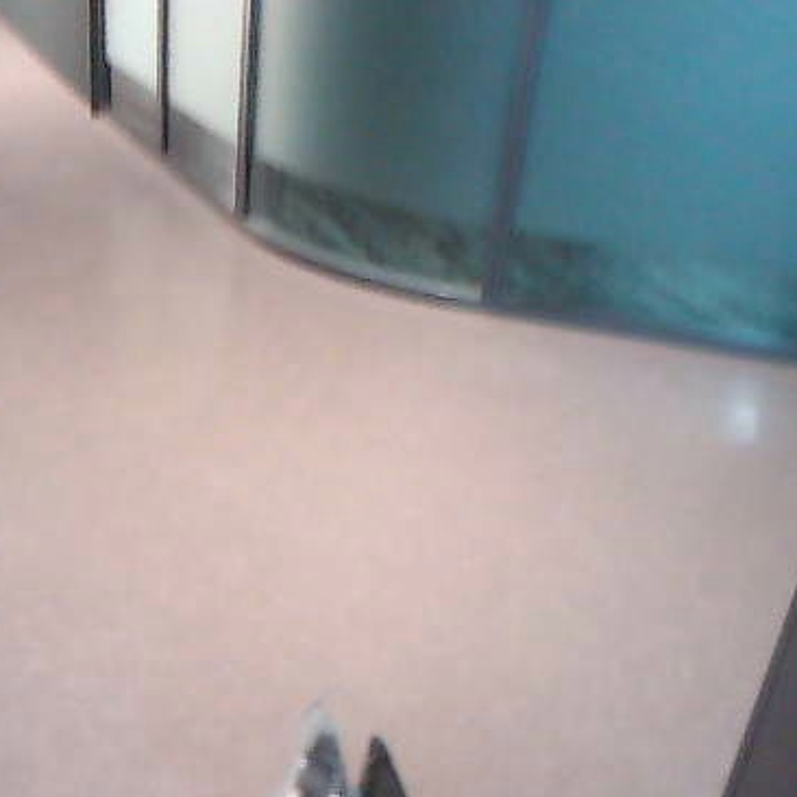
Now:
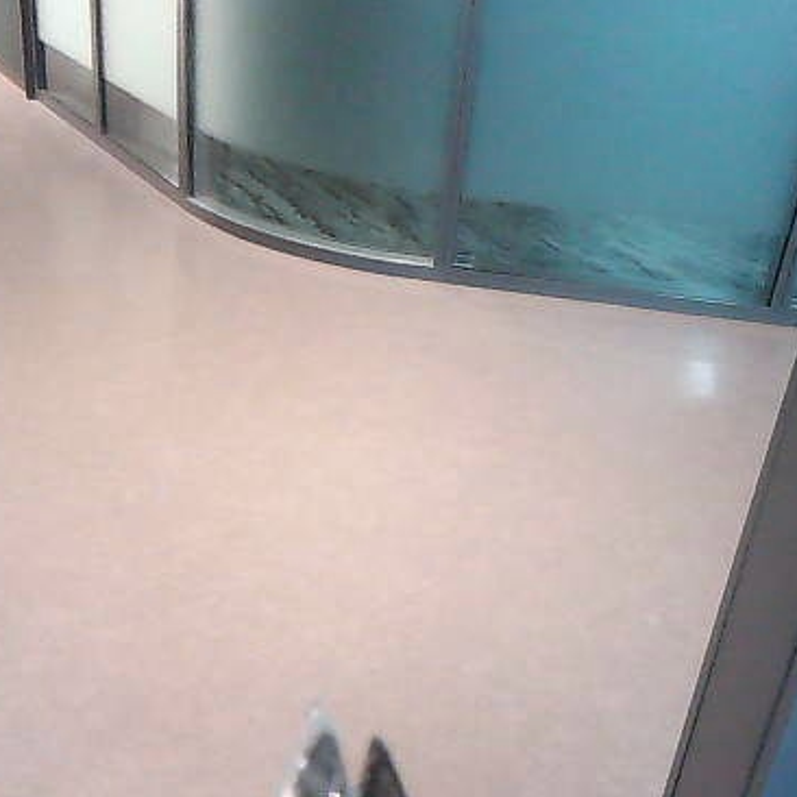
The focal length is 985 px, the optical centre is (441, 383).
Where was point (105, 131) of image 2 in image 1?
[166, 152]
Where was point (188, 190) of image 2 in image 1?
[243, 214]
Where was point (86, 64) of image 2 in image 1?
[150, 85]
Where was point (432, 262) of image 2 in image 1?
[479, 294]
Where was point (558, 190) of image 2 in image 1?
[607, 227]
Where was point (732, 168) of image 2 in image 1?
[783, 212]
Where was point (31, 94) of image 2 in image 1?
[96, 113]
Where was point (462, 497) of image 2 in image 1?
[499, 533]
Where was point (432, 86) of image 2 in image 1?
[486, 121]
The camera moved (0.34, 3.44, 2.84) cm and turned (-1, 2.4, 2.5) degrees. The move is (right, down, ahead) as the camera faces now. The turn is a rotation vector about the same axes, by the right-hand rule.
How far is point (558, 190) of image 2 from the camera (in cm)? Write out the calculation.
Same point in image 1: (607, 227)
Lens distortion: small
Without the rotation = (607, 227) rotated by (1, -2.4, -2.5) degrees = (558, 204)
Shift in y = 204 - 190 = 14 px
Pixels from centre = 204 - 383 = -179 px
Depth = (focal length · move down - pixels from centre · move ahead) / shift = (985 · 3.44 - (-179) · 2.84) / 14 = (3388.4 - (-508.36)) / 14 = 3896.76 / 14 = 278.3 cm
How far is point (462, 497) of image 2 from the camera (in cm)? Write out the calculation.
Same point in image 1: (499, 533)
Lens distortion: small
Without the rotation = (499, 533) rotated by (1, -2.4, -2.5) degrees = (464, 513)
Shift in y = 513 - 497 = 16 px
Pixels from centre = 513 - 383 = 130 px
Depth = (focal length · move down - pixels from centre · move ahead) / shift = (985 · 3.44 - 130 · 2.84) / 16 = (3388.4 - 369.2) / 16 = 3019.2 / 16 = 188.7 cm
